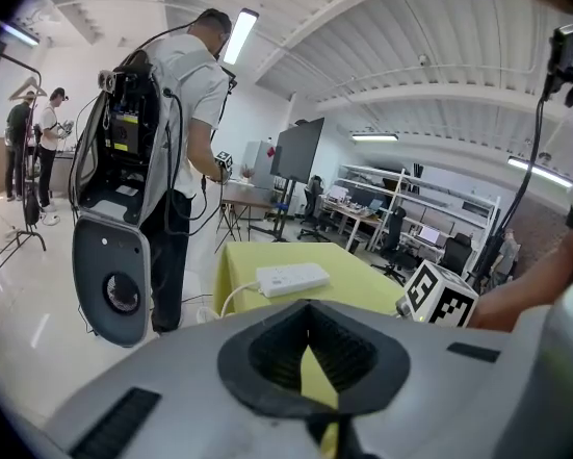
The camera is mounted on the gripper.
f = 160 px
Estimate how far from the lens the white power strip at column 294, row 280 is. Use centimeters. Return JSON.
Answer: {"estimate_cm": 42}
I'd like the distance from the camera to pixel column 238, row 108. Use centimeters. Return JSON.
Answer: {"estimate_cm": 261}
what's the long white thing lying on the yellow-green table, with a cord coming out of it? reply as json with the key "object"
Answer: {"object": "power strip"}
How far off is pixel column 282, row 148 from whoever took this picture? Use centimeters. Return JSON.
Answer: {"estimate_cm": 216}
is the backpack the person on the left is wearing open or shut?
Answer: it's open, with its flap hanging down.
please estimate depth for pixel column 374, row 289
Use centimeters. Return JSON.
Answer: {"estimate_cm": 52}
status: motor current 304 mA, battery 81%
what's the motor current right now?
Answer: 304 mA
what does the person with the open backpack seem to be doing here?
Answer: working with hand-held gripper gear
